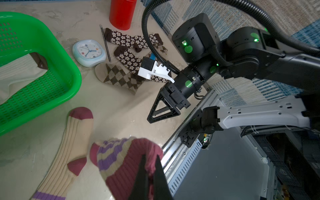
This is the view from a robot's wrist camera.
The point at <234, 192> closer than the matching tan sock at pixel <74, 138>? no
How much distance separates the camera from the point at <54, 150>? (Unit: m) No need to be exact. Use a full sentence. The depth of the point at <54, 150> is 0.30 m.
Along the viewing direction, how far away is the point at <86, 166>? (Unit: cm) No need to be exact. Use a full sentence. From the viewpoint of this photo, the point at <86, 166> is 32 cm away.
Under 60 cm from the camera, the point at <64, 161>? yes
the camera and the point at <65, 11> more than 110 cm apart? no
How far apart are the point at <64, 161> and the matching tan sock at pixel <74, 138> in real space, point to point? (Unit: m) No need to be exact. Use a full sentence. The point at <64, 161> and the matching tan sock at pixel <74, 138> are 0.06 m apart.
